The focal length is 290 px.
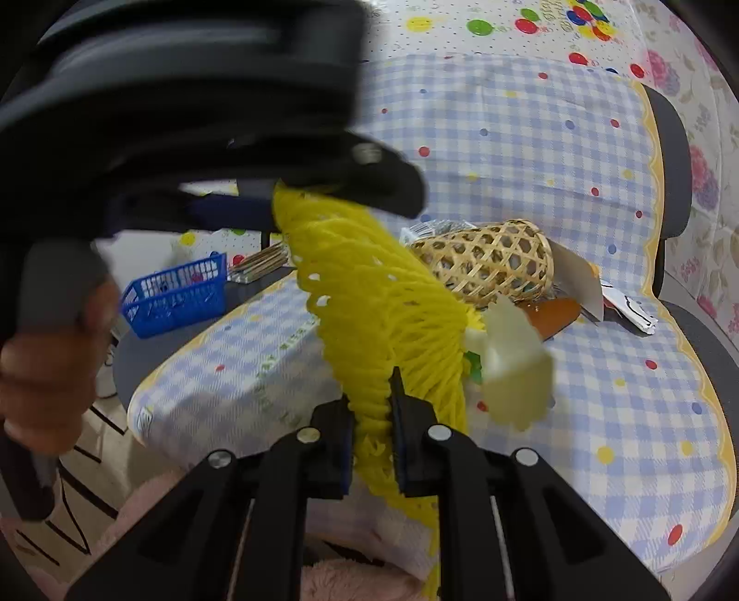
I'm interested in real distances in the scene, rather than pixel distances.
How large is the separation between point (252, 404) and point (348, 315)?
0.153m

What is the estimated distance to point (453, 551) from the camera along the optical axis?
0.038 metres

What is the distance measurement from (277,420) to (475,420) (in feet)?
0.431

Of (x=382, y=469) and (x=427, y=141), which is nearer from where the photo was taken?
(x=382, y=469)

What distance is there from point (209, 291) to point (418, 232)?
26.2cm

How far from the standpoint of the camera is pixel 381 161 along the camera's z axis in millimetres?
66

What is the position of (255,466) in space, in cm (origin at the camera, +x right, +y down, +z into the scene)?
(-3.2, 4.3, 6.7)

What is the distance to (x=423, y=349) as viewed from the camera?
12.5 centimetres

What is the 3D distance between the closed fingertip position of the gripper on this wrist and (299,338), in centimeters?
15.5

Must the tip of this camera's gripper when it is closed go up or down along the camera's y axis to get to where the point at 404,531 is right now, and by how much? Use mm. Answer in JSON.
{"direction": "down", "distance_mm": 85}

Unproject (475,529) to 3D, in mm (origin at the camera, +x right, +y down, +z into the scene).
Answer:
(22, 43, 42)

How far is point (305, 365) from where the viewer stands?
0.226 m

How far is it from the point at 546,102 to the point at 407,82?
0.205 metres

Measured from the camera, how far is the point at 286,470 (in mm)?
60

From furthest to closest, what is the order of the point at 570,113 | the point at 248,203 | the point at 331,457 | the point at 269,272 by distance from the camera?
the point at 269,272, the point at 570,113, the point at 248,203, the point at 331,457

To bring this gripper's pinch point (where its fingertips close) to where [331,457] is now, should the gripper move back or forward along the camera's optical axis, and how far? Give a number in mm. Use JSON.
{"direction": "back", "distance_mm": 58}

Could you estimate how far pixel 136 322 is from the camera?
0.941 feet

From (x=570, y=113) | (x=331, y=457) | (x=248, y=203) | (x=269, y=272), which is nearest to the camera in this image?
(x=331, y=457)

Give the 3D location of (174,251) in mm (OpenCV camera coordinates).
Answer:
(-613, -192, 734)

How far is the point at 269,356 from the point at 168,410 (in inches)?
4.49

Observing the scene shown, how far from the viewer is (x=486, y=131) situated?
0.303 metres

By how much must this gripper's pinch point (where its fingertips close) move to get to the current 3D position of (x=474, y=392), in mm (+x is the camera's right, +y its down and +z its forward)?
(71, 18, 50)

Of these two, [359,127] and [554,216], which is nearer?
[554,216]

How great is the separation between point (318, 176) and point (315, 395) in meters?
0.164

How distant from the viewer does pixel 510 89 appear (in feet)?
0.883

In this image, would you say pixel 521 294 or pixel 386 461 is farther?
pixel 521 294

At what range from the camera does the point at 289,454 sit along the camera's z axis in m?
0.066
